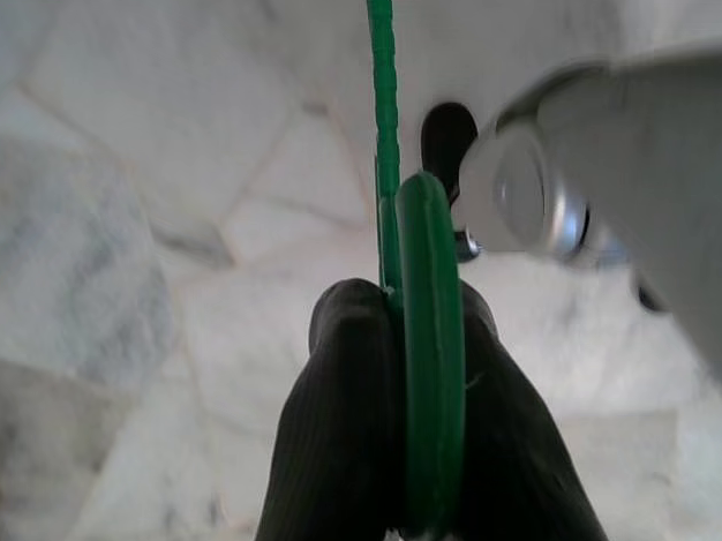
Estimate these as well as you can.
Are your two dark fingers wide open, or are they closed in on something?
They are closed in on a green object that sits between them.
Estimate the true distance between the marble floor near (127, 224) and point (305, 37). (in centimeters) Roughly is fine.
34 cm.
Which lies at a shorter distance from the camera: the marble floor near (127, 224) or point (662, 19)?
Point (662, 19).
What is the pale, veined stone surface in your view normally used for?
It is a floor, normally used for walking on and for standing things on.
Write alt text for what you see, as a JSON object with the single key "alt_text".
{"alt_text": "A long green object between two dark gripper fingers, seen from above a pale marble floor, with a blurry white and silver object on the right."}
